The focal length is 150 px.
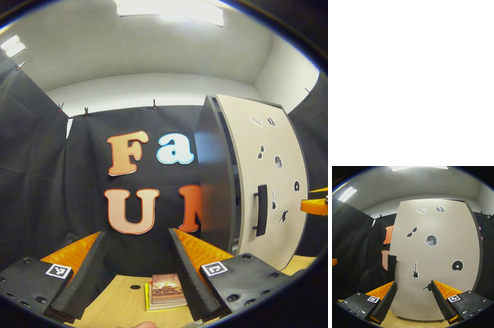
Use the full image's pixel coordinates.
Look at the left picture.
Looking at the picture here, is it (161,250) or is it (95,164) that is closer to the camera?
(161,250)

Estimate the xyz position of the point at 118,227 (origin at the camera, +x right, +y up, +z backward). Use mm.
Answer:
(-239, -404, -716)

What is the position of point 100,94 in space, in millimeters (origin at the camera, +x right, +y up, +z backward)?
(-785, 1061, -1576)

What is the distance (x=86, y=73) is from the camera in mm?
1538

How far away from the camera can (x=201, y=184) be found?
2.272 feet

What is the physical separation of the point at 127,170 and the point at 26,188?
56.2 cm

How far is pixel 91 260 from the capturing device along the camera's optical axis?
0.077 metres

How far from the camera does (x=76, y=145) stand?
832 millimetres

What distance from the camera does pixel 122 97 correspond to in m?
1.583

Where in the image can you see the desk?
(122, 305)

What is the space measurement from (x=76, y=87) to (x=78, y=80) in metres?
0.196

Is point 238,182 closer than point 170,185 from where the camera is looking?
Yes

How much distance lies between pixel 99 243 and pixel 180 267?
78mm

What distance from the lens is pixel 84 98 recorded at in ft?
5.075

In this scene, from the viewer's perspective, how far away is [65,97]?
1.534 metres

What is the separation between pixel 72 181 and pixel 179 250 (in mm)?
847

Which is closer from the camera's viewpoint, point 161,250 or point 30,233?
point 30,233

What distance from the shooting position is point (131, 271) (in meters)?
0.644

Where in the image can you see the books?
(167, 290)
